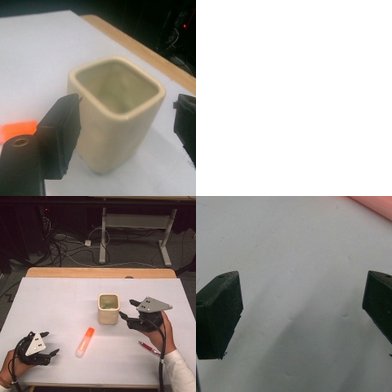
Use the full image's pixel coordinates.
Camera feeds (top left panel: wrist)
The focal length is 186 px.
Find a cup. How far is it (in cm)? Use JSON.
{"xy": [116, 115], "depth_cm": 15.3}
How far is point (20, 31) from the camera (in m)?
0.427
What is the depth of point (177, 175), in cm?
24.5
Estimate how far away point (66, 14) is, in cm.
54.2
